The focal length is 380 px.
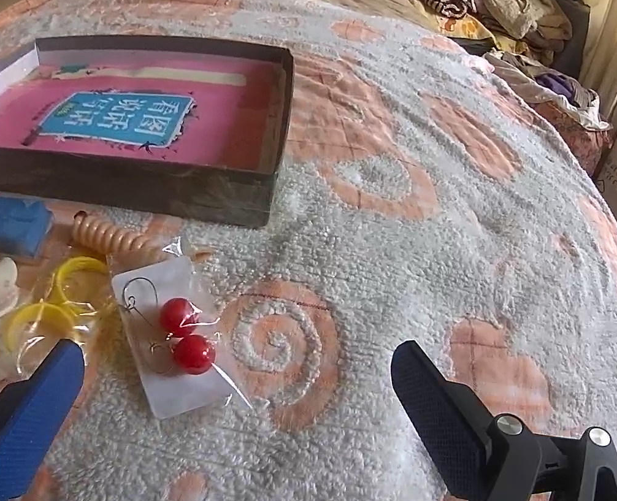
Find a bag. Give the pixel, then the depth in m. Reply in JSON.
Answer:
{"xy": [58, 297], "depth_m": 0.148}

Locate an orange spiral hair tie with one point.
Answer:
(113, 236)

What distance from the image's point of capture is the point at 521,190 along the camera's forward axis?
31.4cm

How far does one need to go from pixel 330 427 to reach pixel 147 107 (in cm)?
27.6

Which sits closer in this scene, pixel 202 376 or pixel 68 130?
pixel 202 376

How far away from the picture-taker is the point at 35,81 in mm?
294

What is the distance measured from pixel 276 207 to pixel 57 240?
134 millimetres

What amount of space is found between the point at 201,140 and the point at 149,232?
0.320 ft

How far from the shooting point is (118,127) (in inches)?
10.00

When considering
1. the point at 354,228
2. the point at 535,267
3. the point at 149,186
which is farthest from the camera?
the point at 535,267

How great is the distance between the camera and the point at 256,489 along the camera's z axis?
0.428ft

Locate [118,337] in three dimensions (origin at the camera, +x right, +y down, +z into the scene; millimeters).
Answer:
(-88, 42, 158)

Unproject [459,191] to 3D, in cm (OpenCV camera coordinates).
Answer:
(12.6, -4.7, 29.1)

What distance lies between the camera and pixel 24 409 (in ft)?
0.203

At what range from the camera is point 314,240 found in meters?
0.215

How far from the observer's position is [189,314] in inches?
5.84

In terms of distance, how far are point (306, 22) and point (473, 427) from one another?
0.649 meters

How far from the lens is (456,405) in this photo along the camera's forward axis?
8.0 cm

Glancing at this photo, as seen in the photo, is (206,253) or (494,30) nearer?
(206,253)
